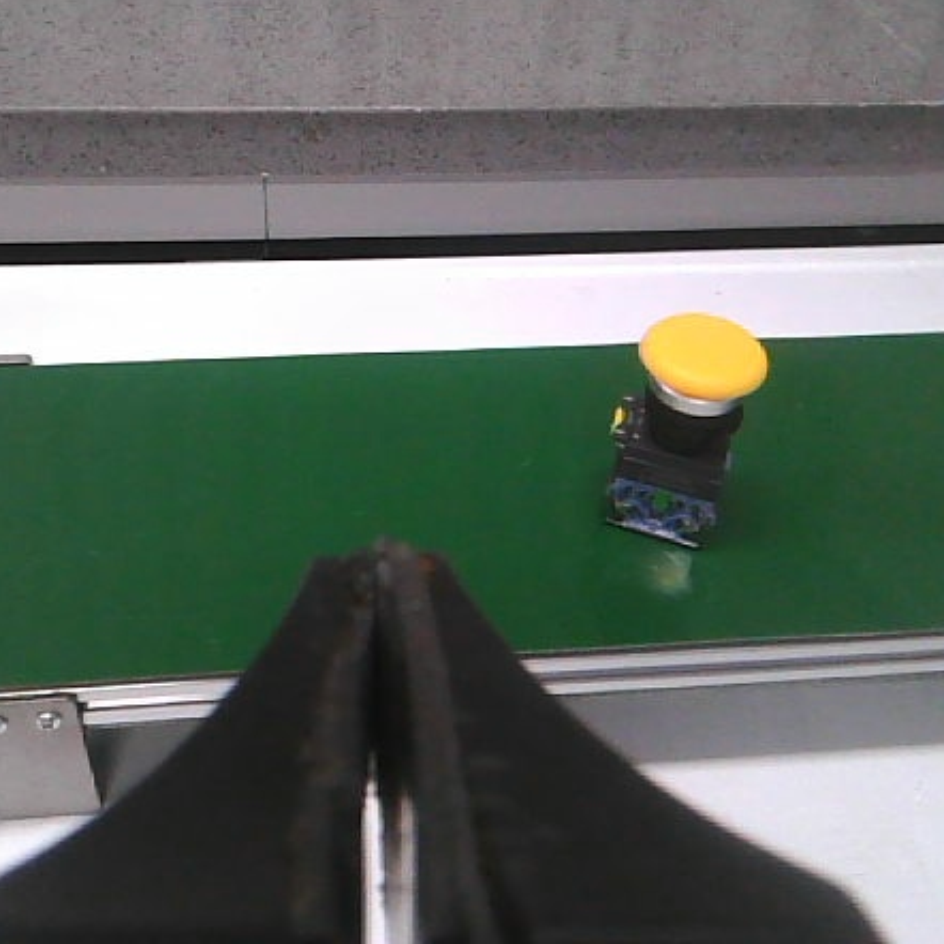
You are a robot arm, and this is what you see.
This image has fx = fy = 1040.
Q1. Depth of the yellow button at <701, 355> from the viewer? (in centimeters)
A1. Around 32.5 cm.

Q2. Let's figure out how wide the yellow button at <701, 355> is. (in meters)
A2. Somewhere near 0.038 m.

